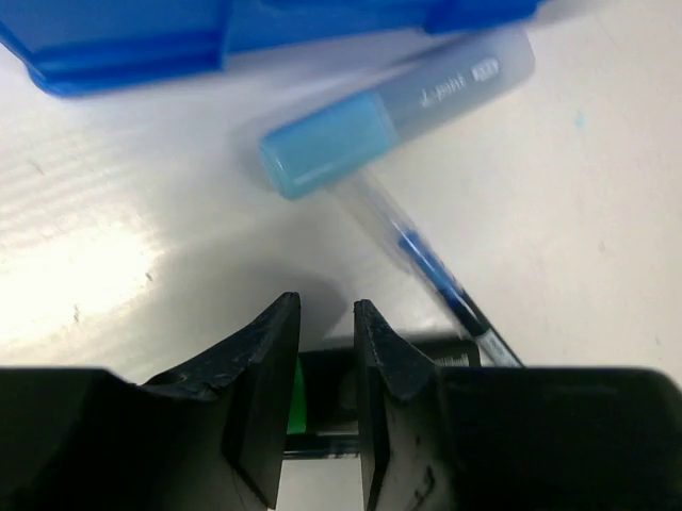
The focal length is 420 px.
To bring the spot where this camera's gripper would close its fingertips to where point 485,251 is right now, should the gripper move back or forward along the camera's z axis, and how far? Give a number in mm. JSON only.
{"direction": "forward", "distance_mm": 30}

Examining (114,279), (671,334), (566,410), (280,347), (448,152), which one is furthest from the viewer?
(671,334)

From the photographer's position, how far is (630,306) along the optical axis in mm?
208

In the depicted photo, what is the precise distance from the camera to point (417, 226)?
6.66 inches

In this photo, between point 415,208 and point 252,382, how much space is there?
0.110m

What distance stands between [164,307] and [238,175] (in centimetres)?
5.2

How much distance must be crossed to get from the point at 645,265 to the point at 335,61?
7.18 inches

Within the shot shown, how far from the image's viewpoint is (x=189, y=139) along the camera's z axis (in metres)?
0.142

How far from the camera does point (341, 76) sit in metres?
0.157

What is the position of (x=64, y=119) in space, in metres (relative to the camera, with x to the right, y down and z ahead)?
(-0.087, -0.044, 0.130)

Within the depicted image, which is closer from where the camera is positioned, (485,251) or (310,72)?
(310,72)

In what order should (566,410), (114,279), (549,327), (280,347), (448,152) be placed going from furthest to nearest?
(549,327) → (448,152) → (114,279) → (280,347) → (566,410)

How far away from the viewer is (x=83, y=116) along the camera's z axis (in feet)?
0.433

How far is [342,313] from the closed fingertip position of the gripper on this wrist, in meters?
0.014

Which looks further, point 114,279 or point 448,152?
point 448,152

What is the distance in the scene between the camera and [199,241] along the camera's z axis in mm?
144

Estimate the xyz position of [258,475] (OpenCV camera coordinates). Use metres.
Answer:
(-0.017, 0.046, 0.088)

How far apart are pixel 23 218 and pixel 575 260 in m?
0.220

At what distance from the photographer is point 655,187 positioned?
209 mm

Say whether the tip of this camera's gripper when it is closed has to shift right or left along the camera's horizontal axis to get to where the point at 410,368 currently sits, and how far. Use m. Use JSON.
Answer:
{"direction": "right", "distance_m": 0.020}

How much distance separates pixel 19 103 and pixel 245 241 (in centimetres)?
8.0

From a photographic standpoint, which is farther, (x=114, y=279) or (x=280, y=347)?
(x=114, y=279)

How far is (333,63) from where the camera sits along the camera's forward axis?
0.511 ft

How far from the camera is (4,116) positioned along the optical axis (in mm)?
126

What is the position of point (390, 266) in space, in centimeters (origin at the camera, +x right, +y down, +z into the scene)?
(2.0, 0.3, 16.6)

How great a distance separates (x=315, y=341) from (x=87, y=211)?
0.089 meters

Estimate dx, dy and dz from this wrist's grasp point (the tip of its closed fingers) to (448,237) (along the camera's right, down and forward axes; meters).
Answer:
(0.051, -0.026, 0.025)
